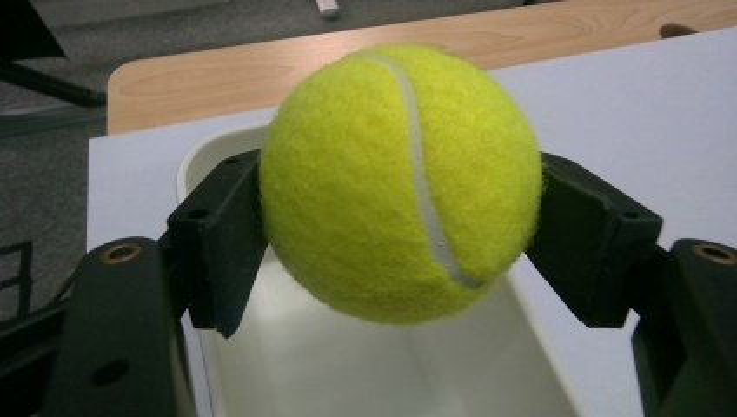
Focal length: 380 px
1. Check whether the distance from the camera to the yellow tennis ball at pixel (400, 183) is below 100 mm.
Yes.
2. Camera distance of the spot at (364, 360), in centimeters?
18.7 cm.
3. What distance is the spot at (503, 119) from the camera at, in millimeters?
65 mm.
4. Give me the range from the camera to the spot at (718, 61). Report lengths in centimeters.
34.1 cm.
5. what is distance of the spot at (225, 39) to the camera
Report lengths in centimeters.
132.1 cm.
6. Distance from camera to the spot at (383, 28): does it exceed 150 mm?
Yes.
